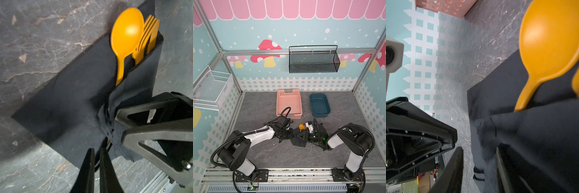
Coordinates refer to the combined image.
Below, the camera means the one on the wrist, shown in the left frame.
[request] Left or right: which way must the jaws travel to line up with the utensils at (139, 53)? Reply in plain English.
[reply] The side of the gripper that the utensils at (139, 53) is on is the right.
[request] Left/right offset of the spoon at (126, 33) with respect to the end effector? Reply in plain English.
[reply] Seen from the wrist camera, the spoon at (126, 33) is offset from the fingertips by 3.3 centimetres to the right.
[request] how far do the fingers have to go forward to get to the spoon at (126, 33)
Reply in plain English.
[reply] Only counting the approach direction, the spoon at (126, 33) is forward of the fingertip plane by 7.0 centimetres.
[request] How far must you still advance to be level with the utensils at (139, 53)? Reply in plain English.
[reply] The approach depth from the fingertips to the utensils at (139, 53) is about 8.3 centimetres.
